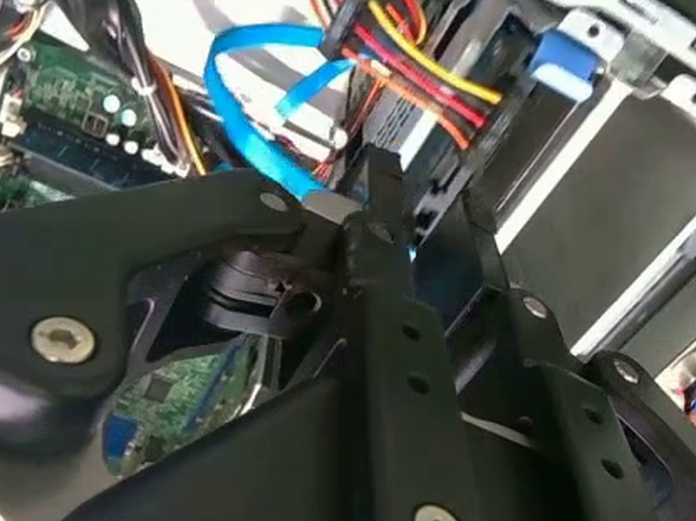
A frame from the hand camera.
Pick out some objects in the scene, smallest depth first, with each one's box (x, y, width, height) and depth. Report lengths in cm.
green circuit board: [20, 35, 133, 104]; 31.6 cm
green circuit board: [107, 338, 148, 136]; 43.6 cm

